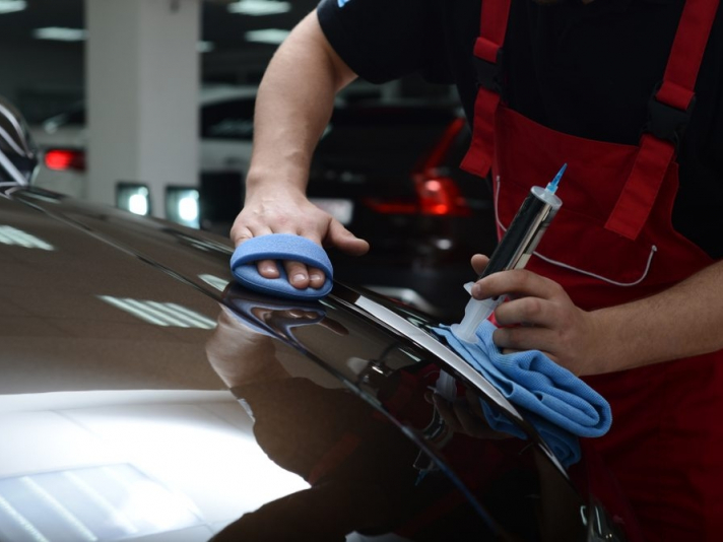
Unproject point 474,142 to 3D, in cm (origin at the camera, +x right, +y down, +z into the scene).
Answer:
(16, -19, 128)

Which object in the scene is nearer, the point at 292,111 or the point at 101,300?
the point at 101,300

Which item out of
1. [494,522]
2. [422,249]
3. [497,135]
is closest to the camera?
[494,522]

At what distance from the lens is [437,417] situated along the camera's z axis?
0.74m

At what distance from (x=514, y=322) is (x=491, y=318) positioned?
1.02ft

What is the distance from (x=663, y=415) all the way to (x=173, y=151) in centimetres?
542

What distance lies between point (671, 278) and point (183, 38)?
218 inches

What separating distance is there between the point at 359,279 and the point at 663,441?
2935 millimetres

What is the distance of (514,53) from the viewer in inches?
49.6

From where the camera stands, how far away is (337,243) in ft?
3.40

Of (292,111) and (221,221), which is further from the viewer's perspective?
(221,221)

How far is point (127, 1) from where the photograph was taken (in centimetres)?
603

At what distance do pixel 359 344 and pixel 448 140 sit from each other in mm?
3440

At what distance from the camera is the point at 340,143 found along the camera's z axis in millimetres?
4464

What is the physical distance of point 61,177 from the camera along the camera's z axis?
5.56 meters

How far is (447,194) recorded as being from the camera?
3993 millimetres

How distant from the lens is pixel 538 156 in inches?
49.2

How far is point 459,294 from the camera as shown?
13.0 ft

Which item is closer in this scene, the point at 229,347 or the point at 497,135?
the point at 229,347

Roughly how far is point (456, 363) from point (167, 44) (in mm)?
5696

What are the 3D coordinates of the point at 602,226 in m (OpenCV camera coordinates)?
(0.33, -0.06, 1.21)

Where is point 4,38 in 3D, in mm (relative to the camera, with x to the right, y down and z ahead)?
(-6798, -4440, 17115)

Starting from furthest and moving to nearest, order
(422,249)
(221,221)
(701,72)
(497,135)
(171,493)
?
(221,221), (422,249), (497,135), (701,72), (171,493)
